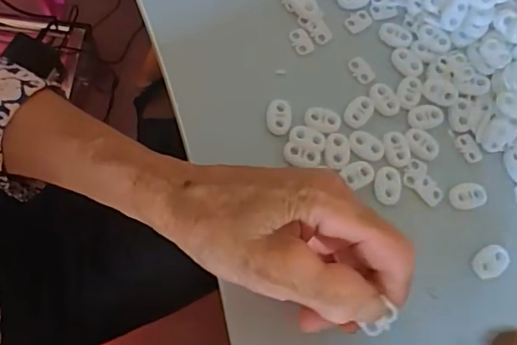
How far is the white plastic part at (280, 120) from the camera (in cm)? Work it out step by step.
Edge pixels: (278, 99), (278, 136)
True size: about 2.3 cm
Apparent size = 136 - 99 = 37 px
Focal length: about 500 px
Depth = focal length * true size / apparent size = 500 * 2.3 / 37 = 31.1 cm
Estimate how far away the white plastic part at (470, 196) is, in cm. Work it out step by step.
Edge pixels: (448, 196), (487, 196)
True size: about 2.3 cm
Apparent size = 487 - 448 = 39 px
Depth = focal length * true size / apparent size = 500 * 2.3 / 39 = 29.5 cm
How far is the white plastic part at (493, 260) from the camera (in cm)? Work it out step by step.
Edge pixels: (471, 262), (510, 262)
True size: about 2.2 cm
Apparent size = 510 - 471 = 39 px
Depth = focal length * true size / apparent size = 500 * 2.2 / 39 = 28.2 cm
